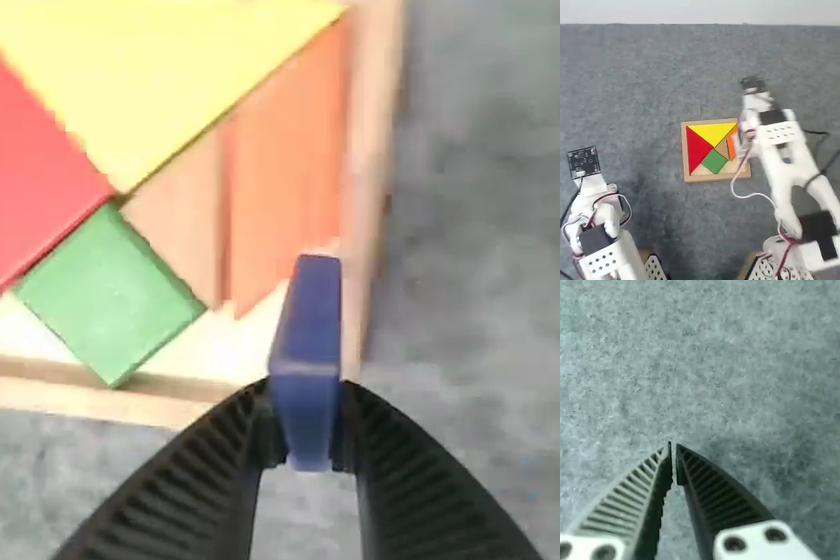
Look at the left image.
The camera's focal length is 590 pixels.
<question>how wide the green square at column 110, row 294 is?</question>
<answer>approximately 3.4 centimeters</answer>
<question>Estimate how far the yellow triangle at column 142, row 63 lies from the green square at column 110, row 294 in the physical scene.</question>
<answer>approximately 5.6 centimeters</answer>
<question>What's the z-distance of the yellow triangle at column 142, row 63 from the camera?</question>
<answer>approximately 13.7 centimeters</answer>
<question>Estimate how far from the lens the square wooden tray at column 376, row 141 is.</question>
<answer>approximately 14.2 centimeters</answer>
